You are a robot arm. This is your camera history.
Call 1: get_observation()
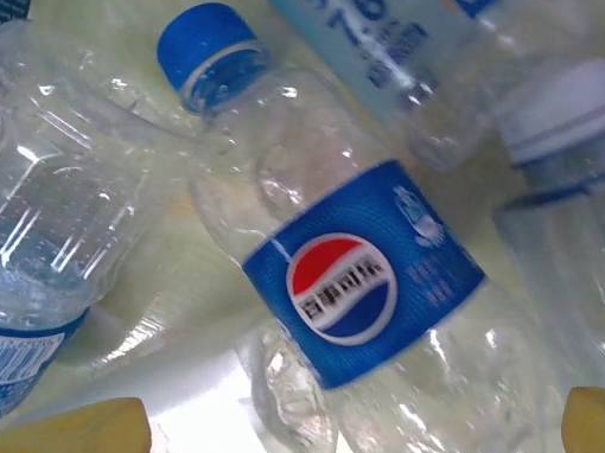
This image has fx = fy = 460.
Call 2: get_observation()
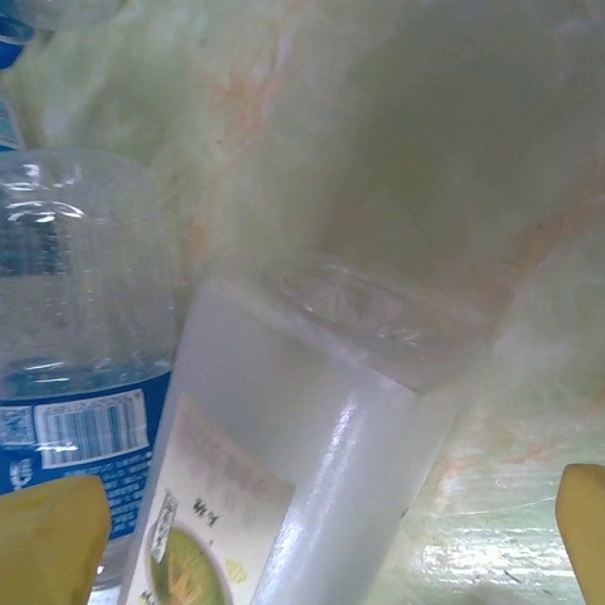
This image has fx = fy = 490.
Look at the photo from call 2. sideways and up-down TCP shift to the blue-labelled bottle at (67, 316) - Left: 3.1 in; up: 0.2 in.
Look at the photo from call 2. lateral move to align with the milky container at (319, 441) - Left: 0.1 in.
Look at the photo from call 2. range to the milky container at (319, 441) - 3.6 in.
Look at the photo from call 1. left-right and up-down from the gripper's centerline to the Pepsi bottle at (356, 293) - Right: 0.0 in; up: 0.5 in.
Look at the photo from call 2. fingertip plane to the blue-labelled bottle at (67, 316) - 2.5 in.
